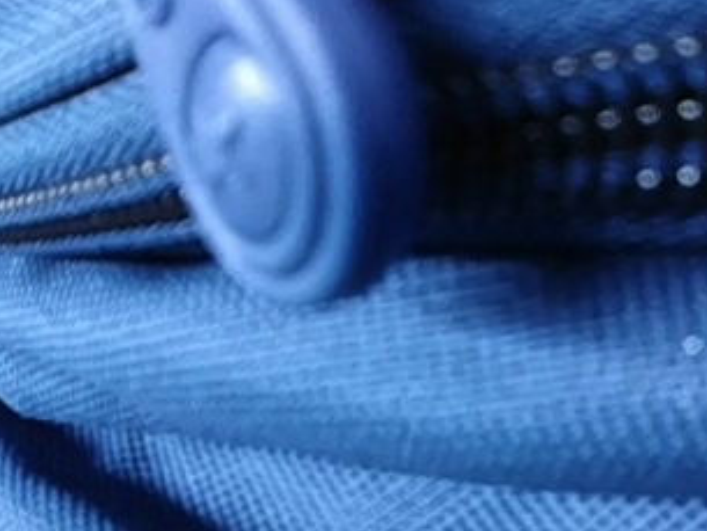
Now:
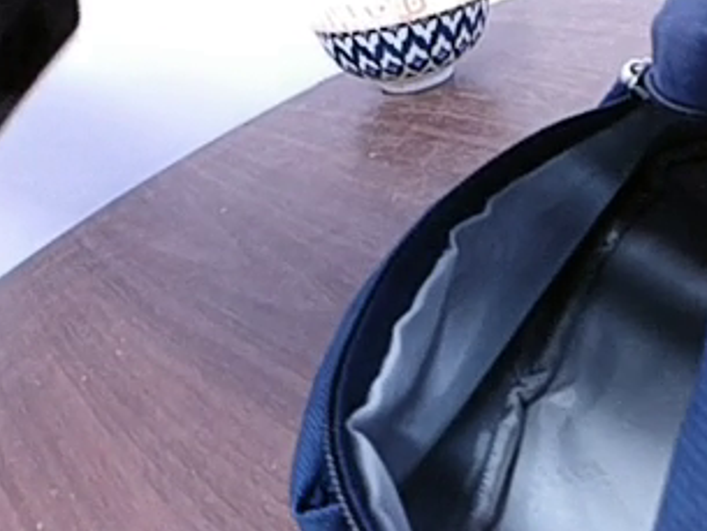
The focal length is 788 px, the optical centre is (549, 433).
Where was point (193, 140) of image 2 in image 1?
hidden
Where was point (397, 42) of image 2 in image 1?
hidden
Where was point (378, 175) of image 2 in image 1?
hidden
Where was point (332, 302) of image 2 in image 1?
hidden
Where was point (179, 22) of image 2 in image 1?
hidden
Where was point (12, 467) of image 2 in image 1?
out of view
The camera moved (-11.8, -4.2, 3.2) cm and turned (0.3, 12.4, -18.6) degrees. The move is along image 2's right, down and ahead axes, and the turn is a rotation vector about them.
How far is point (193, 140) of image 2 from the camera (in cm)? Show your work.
Match in image 1: hidden, so can't triangulate
Depth by eye ≈ 50.0 cm
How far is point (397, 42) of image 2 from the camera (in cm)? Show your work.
Match in image 1: hidden, so can't triangulate
Depth by eye ≈ 41.3 cm
